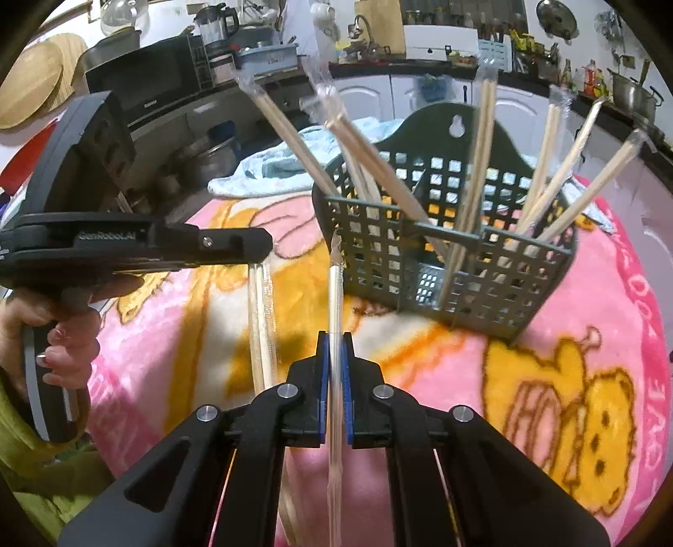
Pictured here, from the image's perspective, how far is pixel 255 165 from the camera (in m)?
0.49

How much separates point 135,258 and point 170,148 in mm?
1242

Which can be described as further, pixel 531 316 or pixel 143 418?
pixel 143 418

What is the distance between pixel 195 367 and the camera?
21.3 cm

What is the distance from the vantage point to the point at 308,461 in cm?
14.7

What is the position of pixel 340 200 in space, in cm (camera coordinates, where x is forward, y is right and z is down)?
(16.7, 0.4, -5.0)

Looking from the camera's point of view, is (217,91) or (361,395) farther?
(217,91)

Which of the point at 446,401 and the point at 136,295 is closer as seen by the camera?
the point at 446,401

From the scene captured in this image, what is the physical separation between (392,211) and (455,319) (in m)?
0.11

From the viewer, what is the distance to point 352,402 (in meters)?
0.07

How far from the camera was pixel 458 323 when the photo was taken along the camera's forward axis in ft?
0.65

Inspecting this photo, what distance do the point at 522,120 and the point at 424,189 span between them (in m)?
1.23

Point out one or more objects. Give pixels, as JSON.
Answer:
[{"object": "blanket", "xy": [644, 303]}, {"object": "black microwave", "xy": [147, 84]}]

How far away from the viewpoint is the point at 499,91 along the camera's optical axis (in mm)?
777

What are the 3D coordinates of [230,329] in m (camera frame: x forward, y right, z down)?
(0.239, -0.103, 0.052)

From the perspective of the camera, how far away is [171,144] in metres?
0.93

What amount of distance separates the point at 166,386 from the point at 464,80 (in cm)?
143.2

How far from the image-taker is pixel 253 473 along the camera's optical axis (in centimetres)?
4.4
